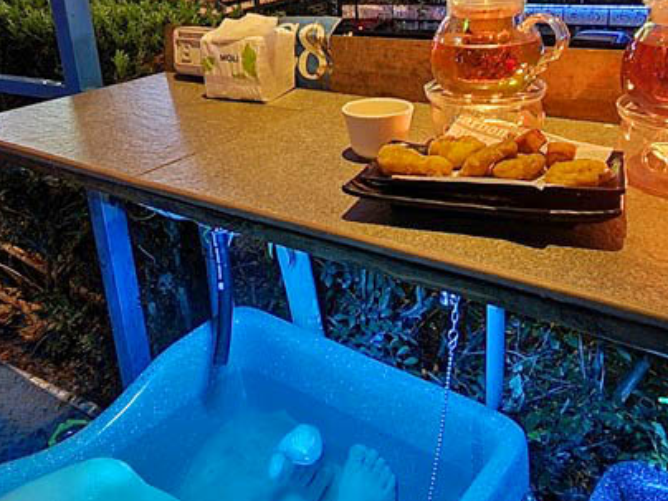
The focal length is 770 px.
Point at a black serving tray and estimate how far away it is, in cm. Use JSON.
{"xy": [495, 197], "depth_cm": 62.3}
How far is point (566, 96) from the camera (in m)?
0.866
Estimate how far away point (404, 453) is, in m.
0.983
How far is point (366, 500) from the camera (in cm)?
91.8
